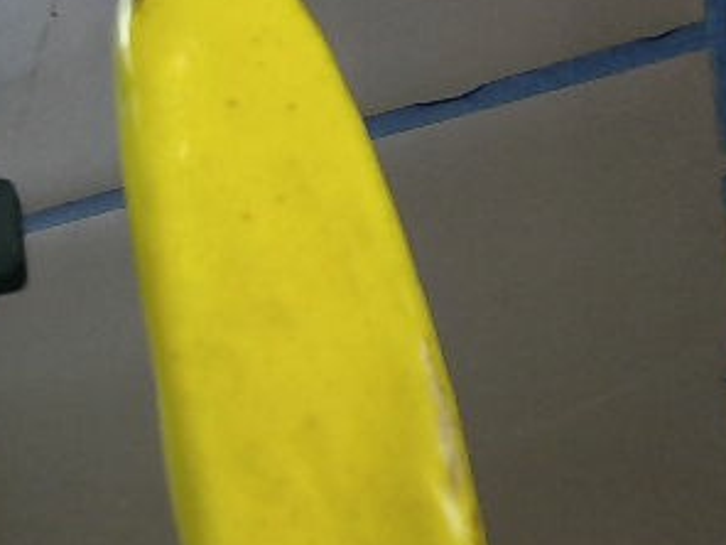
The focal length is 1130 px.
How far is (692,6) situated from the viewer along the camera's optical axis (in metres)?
0.379

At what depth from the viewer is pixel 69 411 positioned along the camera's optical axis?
50.1cm

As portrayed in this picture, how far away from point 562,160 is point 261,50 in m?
0.255

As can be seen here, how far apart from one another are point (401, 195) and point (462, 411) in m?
0.086

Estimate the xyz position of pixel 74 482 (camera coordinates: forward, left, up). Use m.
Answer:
(0.489, 0.126, -0.092)

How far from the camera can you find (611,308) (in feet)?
1.218

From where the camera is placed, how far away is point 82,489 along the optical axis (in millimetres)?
485

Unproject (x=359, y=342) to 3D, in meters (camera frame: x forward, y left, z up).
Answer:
(0.133, 0.000, -0.008)

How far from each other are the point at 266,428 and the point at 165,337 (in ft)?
0.056

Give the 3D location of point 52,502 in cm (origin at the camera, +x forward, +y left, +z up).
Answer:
(49.4, 13.8, -10.2)

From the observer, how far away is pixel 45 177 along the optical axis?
54.7 centimetres

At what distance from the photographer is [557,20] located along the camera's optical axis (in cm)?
40.6

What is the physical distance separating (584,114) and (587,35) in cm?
2.9

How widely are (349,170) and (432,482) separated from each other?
0.135 feet

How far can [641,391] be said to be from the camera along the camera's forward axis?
36.0 centimetres

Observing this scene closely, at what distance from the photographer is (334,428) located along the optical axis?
12.9 centimetres

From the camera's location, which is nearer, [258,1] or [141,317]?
[258,1]

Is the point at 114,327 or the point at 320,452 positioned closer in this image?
the point at 320,452

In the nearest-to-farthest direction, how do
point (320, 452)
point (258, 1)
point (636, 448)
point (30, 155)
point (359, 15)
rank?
point (320, 452) < point (258, 1) < point (636, 448) < point (359, 15) < point (30, 155)

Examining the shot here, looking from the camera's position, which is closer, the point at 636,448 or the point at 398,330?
the point at 398,330

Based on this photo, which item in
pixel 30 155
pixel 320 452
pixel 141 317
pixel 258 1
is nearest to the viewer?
pixel 320 452

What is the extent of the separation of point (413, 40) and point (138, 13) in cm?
29.4

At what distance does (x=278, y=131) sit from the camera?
144mm
